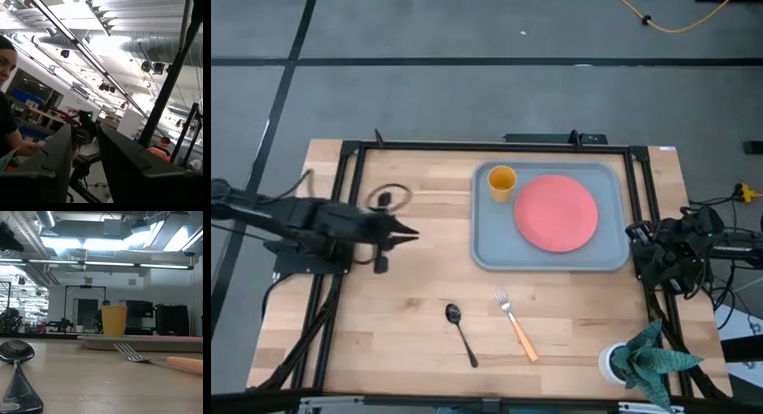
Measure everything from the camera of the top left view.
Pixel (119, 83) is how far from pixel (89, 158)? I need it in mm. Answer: 4381 mm
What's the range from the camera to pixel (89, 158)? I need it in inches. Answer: 37.0 in
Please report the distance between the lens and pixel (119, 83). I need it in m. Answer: 5.214 m
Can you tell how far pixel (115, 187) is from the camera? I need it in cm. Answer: 8.3 cm
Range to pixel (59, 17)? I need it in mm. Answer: 3272 mm
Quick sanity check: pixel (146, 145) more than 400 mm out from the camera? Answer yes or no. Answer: Yes
